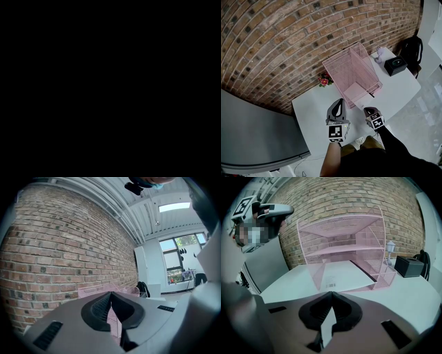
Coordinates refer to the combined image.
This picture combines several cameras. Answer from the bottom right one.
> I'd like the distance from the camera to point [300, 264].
Approximately 63.7 cm.
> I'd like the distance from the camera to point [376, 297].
Approximately 13.5 cm.
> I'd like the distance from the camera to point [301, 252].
Approximately 55.7 cm.
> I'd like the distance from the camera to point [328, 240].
Approximately 44.4 cm.
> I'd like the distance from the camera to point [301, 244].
Approximately 14.1 cm.
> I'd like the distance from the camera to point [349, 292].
Approximately 18.6 cm.
